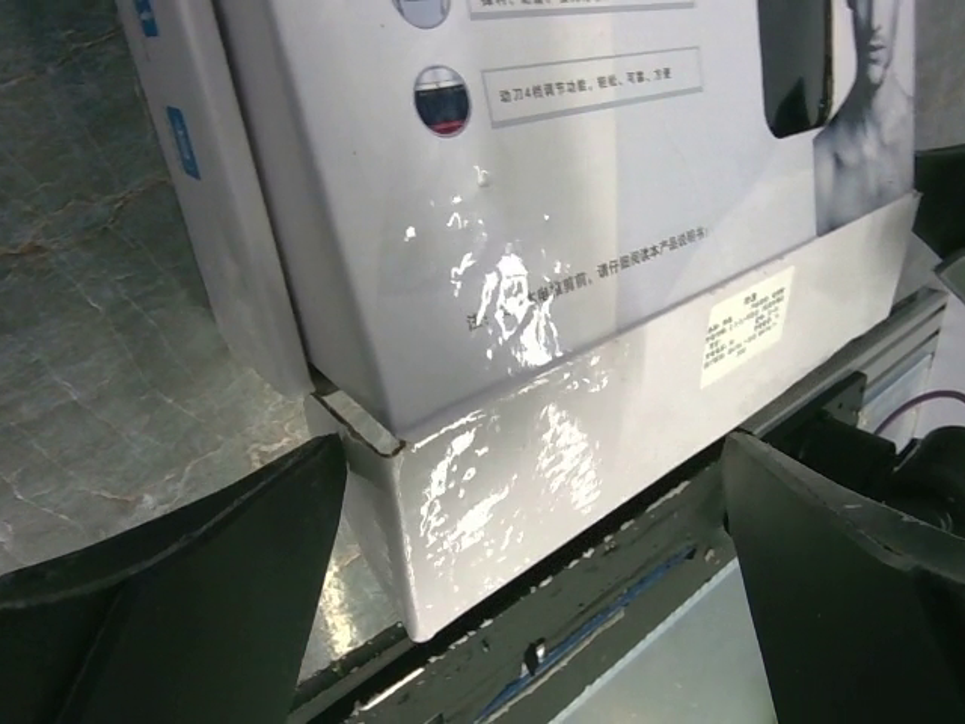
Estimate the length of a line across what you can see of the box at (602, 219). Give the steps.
Actual size ≈ 21.9 cm
Endpoints: (187, 219), (851, 219)
Size in pixels = 851 − 187 = 664 px
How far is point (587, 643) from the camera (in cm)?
40.6
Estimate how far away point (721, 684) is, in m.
0.607
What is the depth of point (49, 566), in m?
0.081
